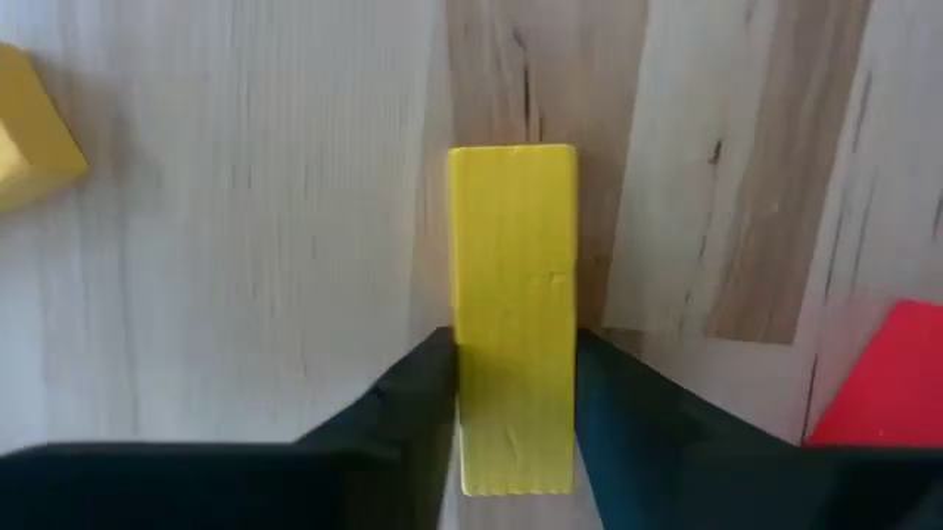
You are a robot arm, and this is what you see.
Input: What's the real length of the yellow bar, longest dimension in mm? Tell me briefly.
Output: In the real world, the longest dimension of the yellow bar is about 72 millimetres.
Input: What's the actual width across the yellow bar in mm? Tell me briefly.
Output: To grasp the yellow bar, the gripper must open about 25 millimetres.
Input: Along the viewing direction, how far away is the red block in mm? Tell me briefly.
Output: The camera sees the red block at a depth of 103 millimetres.
